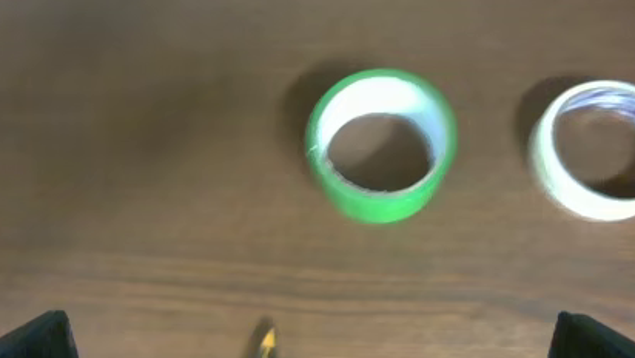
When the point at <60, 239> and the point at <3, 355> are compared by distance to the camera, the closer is the point at <3, 355>.
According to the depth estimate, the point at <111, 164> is 14.7 inches from the camera.
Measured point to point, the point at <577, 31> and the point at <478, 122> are 4.4 inches apart.
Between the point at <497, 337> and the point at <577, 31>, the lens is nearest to the point at <497, 337>.
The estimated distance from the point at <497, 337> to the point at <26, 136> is 14.5 inches.
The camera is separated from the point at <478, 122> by 14.1 inches.
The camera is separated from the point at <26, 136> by 15.2 inches.
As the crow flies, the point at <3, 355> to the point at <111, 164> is 12.5 inches.
